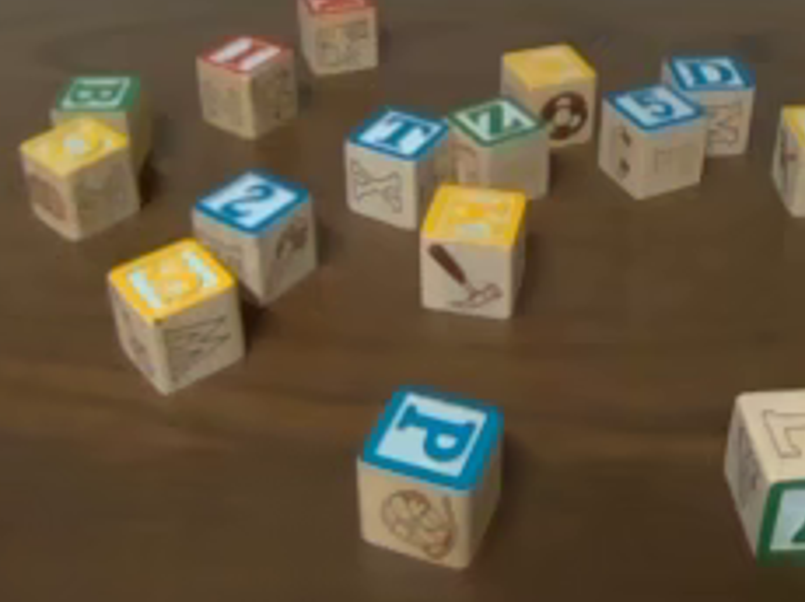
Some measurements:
**How far is the block seen at (x=428, y=470) from where the picture was taken (mm)?**
281

**Give your best guess for how wide the yellow-faced cube seen at (x=173, y=288) is. I need it in mm.**
41

**Determine the distance from the yellow-faced cube seen at (x=173, y=288) to the block seen at (x=428, y=470). I need it in mm.**
106

